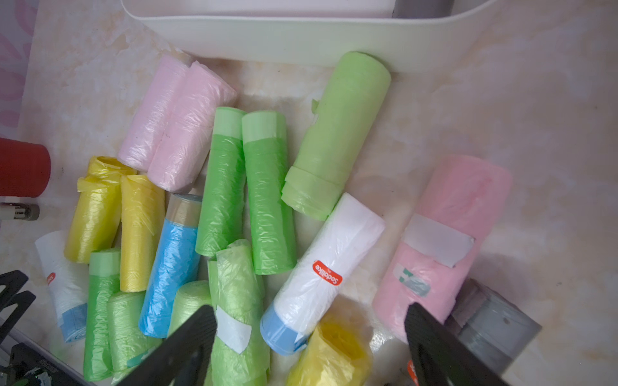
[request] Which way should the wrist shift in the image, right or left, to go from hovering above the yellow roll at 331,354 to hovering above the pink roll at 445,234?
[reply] Right
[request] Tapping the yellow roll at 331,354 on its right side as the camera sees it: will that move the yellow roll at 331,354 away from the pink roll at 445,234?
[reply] Yes
